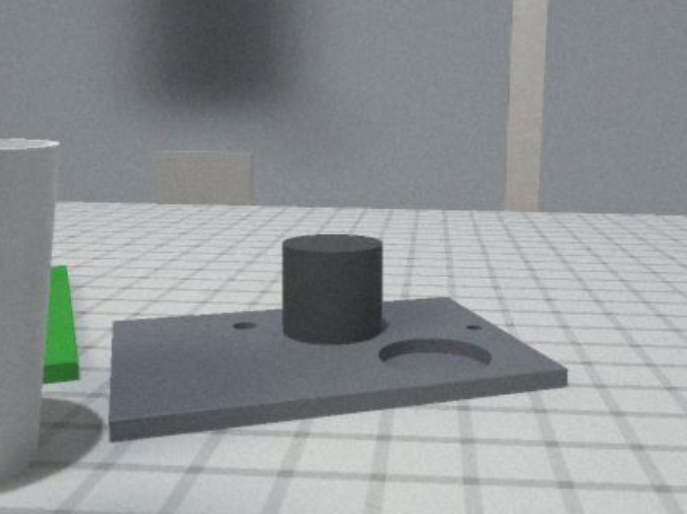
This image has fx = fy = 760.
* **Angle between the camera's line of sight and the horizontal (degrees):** 11°
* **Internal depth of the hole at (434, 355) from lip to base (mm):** 7 millimetres
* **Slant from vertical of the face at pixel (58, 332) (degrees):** 90°
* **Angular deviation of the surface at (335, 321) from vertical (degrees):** 0°
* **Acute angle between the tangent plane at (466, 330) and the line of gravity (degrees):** 88°
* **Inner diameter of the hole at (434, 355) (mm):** 51 millimetres
